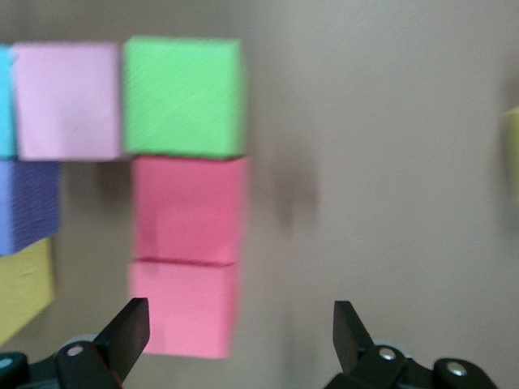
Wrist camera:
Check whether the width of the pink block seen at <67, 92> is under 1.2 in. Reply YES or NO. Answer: NO
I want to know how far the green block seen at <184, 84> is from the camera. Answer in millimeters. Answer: 170
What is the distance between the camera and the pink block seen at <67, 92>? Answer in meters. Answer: 0.174
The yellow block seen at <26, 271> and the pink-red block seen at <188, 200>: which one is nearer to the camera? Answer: pink-red block
